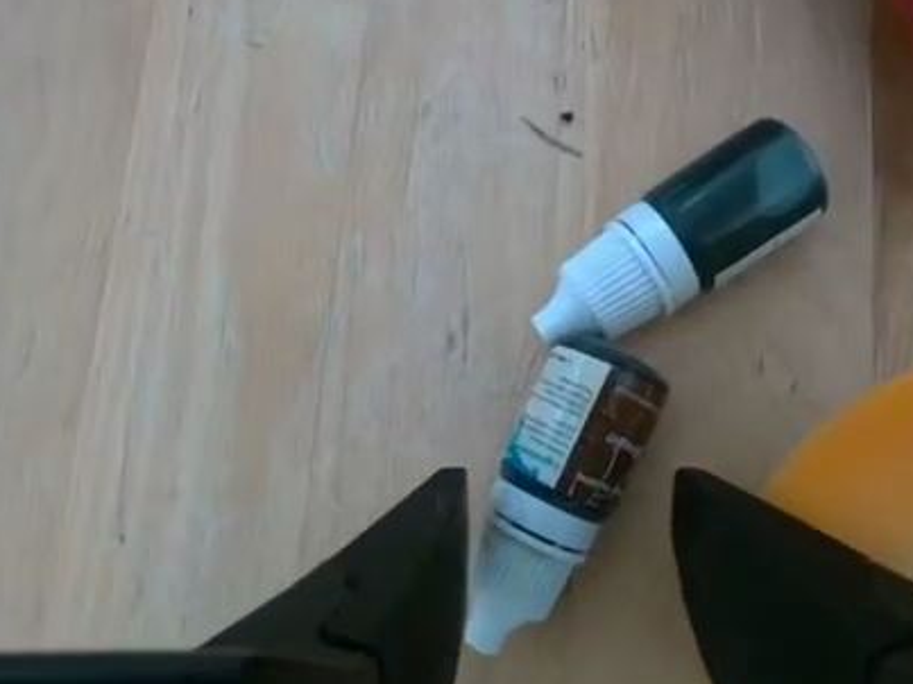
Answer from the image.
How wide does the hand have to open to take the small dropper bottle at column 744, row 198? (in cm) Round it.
2 cm
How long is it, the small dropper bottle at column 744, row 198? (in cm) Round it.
5 cm
